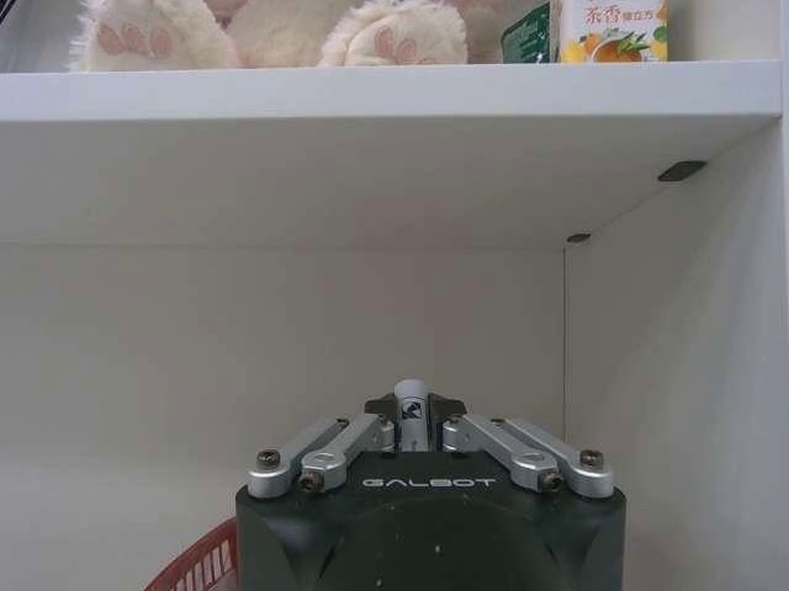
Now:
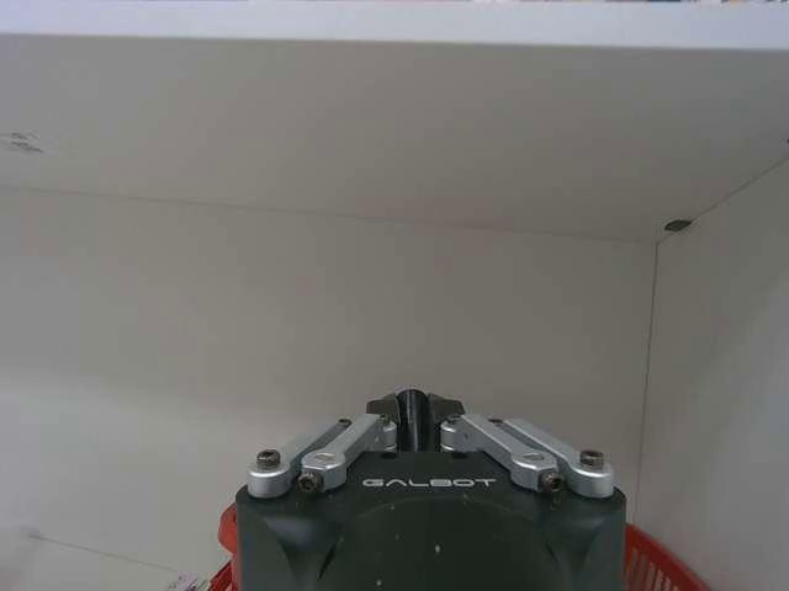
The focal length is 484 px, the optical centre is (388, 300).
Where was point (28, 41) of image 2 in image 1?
out of view
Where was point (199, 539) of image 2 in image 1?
out of view
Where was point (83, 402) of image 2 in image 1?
out of view
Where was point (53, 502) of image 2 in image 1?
out of view
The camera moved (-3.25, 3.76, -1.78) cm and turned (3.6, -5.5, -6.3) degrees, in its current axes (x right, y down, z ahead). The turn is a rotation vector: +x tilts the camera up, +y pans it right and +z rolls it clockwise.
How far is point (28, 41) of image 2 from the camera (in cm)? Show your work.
Match in image 1: out of view, so can't triangulate
Depth ~ 18.3 cm
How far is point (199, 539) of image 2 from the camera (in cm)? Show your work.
Match in image 1: out of view, so can't triangulate
Depth ~ 35.5 cm
